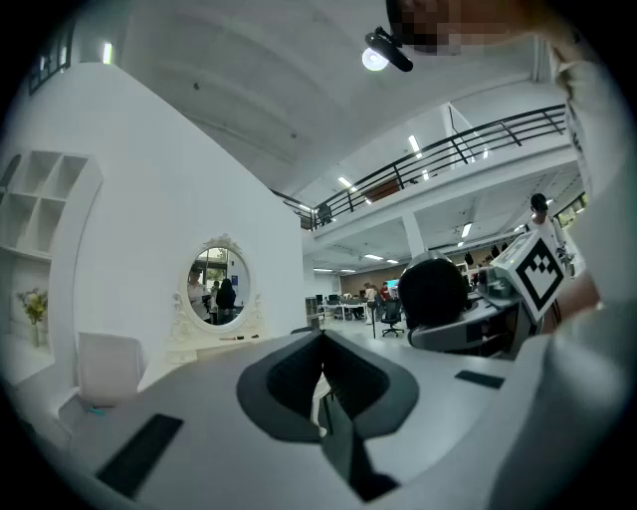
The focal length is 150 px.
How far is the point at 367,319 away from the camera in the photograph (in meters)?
4.822

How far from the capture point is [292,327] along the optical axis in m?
1.273

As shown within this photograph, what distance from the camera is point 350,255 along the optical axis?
15.848ft

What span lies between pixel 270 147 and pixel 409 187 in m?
3.783

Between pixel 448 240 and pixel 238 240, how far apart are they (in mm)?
5409

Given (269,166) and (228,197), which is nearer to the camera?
(228,197)

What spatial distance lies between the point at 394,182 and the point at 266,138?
350.7 cm

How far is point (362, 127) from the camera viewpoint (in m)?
3.103

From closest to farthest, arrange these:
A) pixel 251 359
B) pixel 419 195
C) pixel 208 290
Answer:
pixel 251 359, pixel 208 290, pixel 419 195

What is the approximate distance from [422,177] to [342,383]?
3.583 m

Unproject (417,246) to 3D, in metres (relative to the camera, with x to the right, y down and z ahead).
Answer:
(1.595, -0.137, 2.179)

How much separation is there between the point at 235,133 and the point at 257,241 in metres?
4.099

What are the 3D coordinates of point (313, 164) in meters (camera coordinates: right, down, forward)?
(-0.179, -2.788, 4.241)

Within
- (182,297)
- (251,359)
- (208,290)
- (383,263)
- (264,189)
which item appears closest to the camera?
(251,359)

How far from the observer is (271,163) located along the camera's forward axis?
4137 millimetres

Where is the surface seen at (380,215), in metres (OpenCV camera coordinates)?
(1.184, -0.754, 2.713)

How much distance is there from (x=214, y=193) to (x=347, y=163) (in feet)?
14.793

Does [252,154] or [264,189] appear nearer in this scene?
[264,189]

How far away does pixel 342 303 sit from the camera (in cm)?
552.1

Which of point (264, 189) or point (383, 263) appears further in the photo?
point (383, 263)

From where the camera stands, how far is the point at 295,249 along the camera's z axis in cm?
150.3

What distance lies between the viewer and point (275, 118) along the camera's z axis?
2.887 m

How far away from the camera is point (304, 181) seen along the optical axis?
4.856 metres
